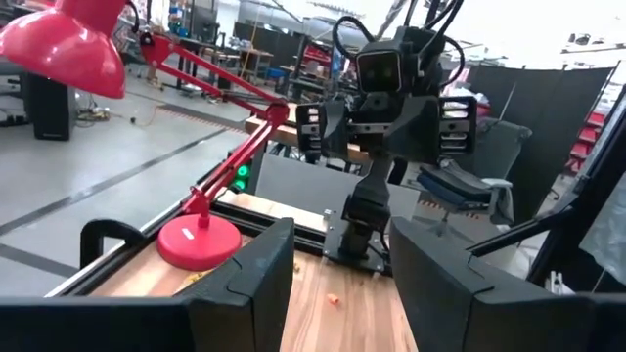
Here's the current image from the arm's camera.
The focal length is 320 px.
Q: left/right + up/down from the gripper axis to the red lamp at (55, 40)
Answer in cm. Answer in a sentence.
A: To line the gripper up with the red lamp at (55, 40) in its own frame, it should move 27.9 centimetres to the left and 7.9 centimetres up.
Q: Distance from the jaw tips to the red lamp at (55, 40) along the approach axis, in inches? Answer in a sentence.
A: The red lamp at (55, 40) lies ahead of the gripper tips, along the gripper axis, by 10.0 inches.
